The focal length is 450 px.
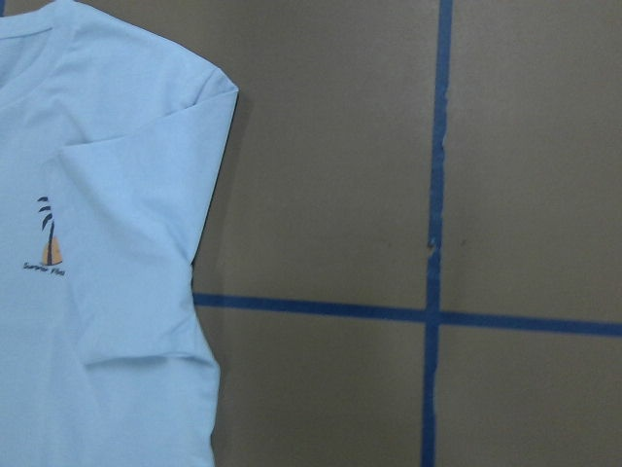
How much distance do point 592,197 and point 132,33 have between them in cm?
39.6

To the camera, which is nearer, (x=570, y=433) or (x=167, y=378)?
(x=570, y=433)

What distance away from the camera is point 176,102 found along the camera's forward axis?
0.379 metres

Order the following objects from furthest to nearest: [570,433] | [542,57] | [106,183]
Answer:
1. [106,183]
2. [542,57]
3. [570,433]

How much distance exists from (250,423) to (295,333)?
7.6cm

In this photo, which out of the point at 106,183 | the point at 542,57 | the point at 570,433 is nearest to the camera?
the point at 570,433

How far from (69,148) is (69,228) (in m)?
0.070

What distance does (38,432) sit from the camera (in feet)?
1.180

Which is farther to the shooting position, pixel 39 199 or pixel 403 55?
pixel 39 199

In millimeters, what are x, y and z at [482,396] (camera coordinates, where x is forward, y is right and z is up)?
(322, 122, -118)

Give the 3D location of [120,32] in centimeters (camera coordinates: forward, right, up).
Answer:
(39.4, -16.9, 17.5)

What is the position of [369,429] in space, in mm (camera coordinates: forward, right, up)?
(330, 42, -145)

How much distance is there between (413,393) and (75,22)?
425 millimetres

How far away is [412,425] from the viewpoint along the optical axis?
1.071ft

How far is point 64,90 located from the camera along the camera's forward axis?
0.395m

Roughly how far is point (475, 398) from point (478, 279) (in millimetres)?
85

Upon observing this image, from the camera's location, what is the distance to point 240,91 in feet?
1.228

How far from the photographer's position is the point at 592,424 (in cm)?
31.1

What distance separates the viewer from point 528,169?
13.25 inches

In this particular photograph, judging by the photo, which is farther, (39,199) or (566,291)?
(39,199)

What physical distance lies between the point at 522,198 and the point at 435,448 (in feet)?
0.631

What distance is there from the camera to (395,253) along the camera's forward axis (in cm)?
34.2

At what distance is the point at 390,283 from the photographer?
1.115 feet
